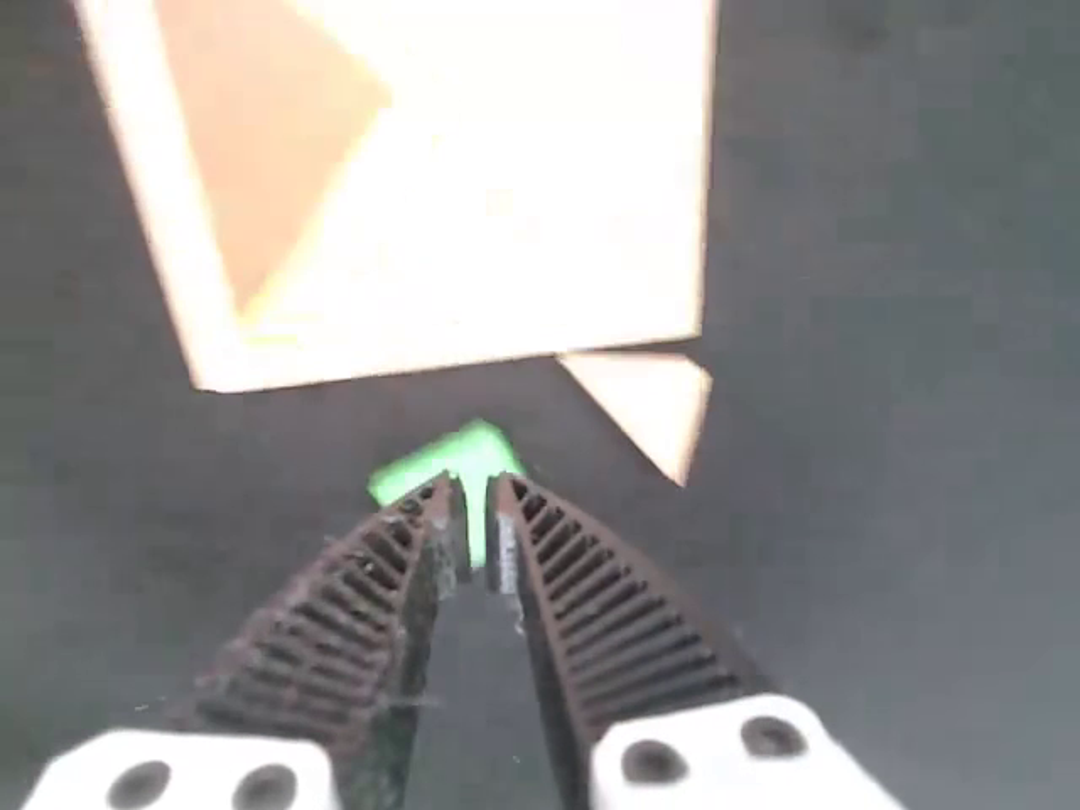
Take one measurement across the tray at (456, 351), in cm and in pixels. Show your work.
Physical size ≈ 13.5 cm
Edge pixels: (134, 196), (706, 196)
Size in pixels = 706 − 134 = 572 px
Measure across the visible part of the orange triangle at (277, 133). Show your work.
Physical size ≈ 4.4 cm
Edge pixels: (194, 156), (387, 104)
Size in pixels = √((387 − 194)² + (156 − 104)²) = 200 px
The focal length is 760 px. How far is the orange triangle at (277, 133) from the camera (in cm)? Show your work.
Depth = focal length × physical size ÷ size in pixels = 760 × 4.4 ÷ 200 = 16.7 cm
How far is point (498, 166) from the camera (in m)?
0.18
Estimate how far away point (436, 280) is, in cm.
19.3
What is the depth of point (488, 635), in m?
0.25
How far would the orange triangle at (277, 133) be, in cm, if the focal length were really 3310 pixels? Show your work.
Depth = focal length × physical size ÷ size in pixels = 3310 × 4.4 ÷ 200 = 72.8 cm
